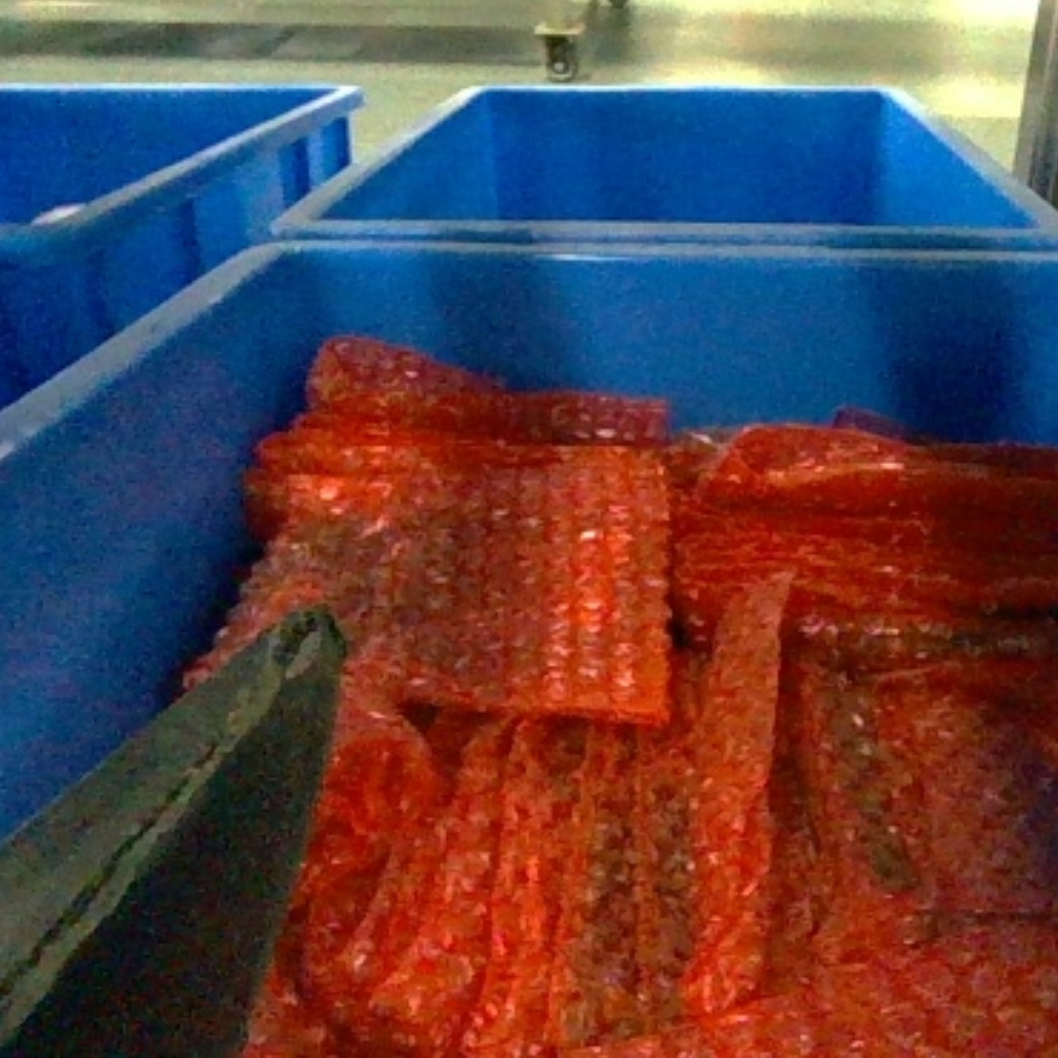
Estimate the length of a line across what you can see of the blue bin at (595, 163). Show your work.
Real size ≈ 35.0 cm
Opposite edges: (368, 160), (1006, 170)
Size in pixels = √((1006 − 368)² + (170 − 160)²) = 638 px
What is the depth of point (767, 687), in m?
0.318
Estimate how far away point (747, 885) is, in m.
0.257
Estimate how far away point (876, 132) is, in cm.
90.9
